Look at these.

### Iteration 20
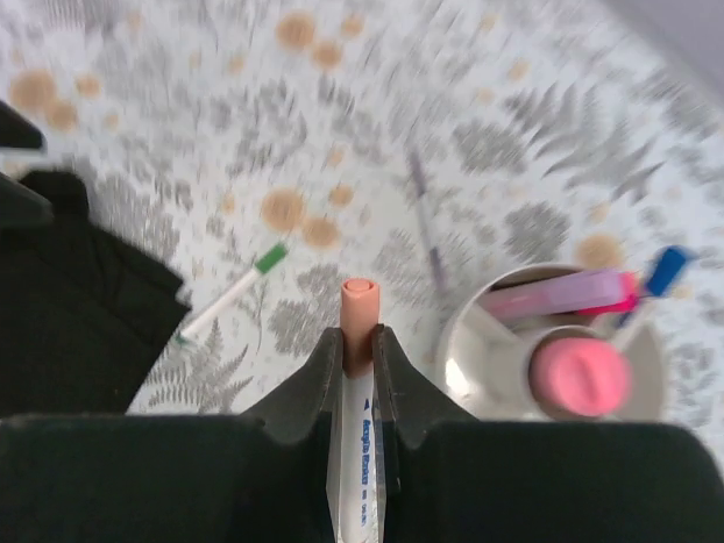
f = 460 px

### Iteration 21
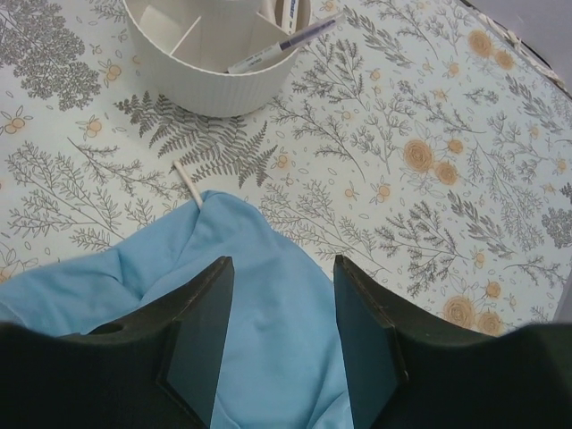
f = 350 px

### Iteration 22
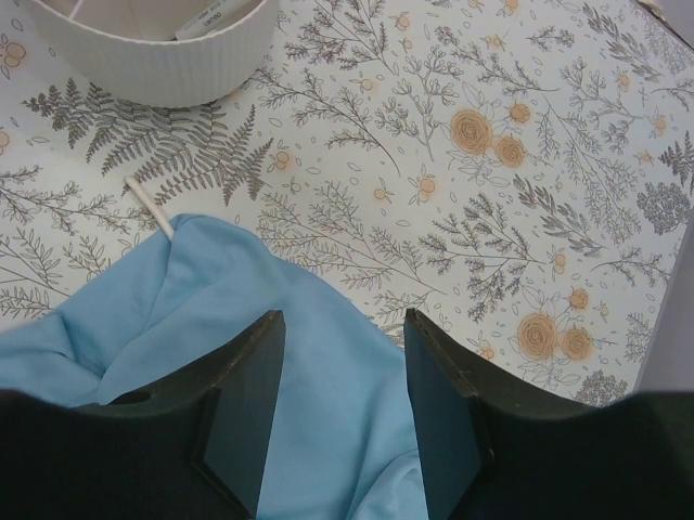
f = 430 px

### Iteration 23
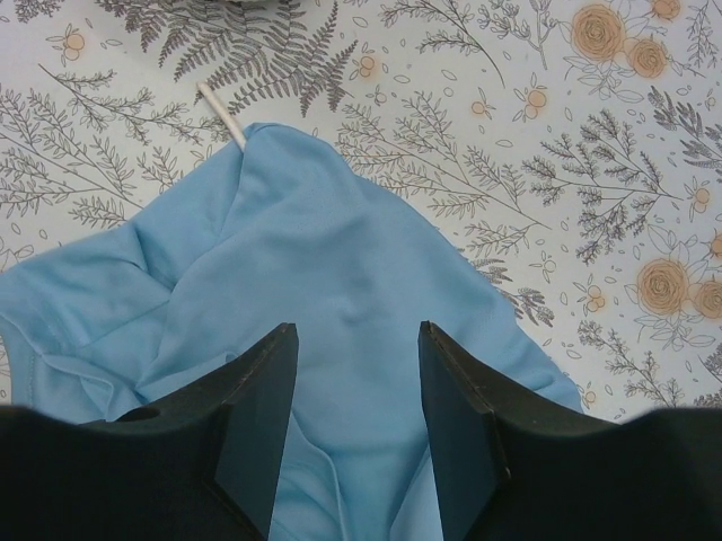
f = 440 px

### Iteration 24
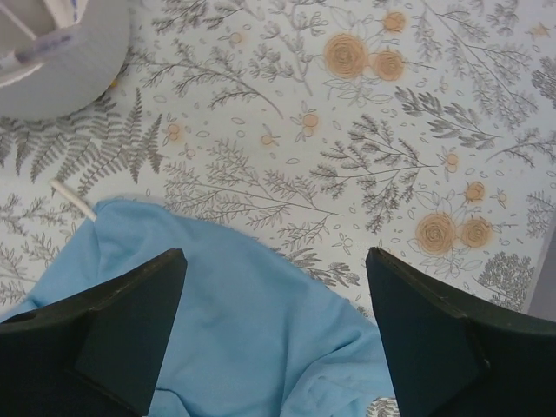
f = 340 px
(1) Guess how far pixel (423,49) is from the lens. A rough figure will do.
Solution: 31 cm
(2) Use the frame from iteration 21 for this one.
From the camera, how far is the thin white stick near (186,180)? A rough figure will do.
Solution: 32 cm
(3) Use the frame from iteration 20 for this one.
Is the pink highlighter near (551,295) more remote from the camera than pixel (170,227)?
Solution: No
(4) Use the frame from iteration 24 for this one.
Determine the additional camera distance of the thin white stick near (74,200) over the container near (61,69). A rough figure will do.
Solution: 7 cm
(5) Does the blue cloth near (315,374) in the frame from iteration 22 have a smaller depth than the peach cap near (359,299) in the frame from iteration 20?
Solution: No
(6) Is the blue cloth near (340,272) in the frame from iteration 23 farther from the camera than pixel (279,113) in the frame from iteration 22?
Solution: No
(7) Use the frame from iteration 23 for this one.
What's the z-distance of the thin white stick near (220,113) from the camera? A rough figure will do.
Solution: 27 cm
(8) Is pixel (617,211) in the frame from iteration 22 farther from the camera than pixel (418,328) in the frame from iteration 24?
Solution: Yes
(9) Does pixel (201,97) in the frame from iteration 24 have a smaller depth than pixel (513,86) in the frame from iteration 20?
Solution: Yes
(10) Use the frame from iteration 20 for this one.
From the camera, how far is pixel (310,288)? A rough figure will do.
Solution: 41 cm
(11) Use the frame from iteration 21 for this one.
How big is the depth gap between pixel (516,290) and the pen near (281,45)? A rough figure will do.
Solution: 13 cm
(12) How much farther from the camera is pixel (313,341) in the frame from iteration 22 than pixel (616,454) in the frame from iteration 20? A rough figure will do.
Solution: 26 cm
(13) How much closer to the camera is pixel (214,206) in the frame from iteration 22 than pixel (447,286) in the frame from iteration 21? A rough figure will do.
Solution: 9 cm
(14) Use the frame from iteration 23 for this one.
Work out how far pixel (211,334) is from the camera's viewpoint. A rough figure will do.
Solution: 25 cm
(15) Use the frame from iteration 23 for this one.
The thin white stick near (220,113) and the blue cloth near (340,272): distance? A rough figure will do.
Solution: 12 cm
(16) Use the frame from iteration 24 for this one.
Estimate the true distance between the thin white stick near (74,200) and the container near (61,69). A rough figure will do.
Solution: 11 cm
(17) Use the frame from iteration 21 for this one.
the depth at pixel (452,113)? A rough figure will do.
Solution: 43 cm
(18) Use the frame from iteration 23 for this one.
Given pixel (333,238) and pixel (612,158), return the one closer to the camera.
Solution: Pixel (333,238)
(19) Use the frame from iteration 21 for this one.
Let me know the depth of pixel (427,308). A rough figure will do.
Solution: 37 cm
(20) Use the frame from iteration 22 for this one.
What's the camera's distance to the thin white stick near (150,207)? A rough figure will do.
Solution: 28 cm
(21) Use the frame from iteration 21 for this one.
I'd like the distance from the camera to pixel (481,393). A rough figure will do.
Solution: 4 cm
